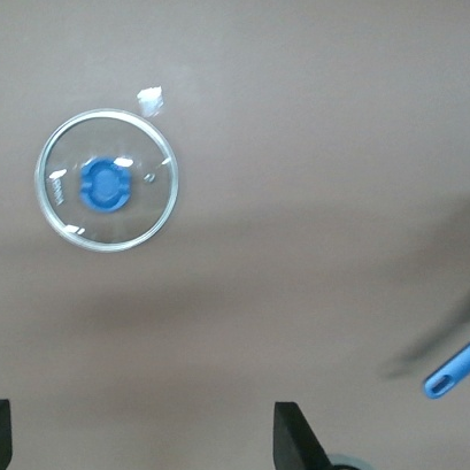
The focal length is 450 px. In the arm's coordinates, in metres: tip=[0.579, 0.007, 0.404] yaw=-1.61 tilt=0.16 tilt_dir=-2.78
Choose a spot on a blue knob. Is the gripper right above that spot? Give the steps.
Blue knob: at (106, 179)
Going straight down, the gripper lands at: (143, 217)
Offset right in the picture ≈ -0.039 m
Offset up in the picture ≈ 0.053 m
Picture right, in the arm's axes = (cos(yaw), sin(yaw)) = (cos(-1.61), sin(-1.61)) = (-0.039, -0.999)
Picture up, in the arm's axes = (-sin(yaw), cos(yaw)) = (0.999, -0.039)
Move = offset right * picture right + offset up * picture up = -0.039 * (-0.039, -0.999) + 0.053 * (0.999, -0.039) = (0.054, 0.037) m
Target = tip + move = (0.579, 0.007) + (0.054, 0.037) = (0.633, 0.044) m
Length of the move = sqrt(0.054^2 + 0.037^2) = 0.065 m
Lined up (within 0.02 m)? 0.065 >= 0.02, so no
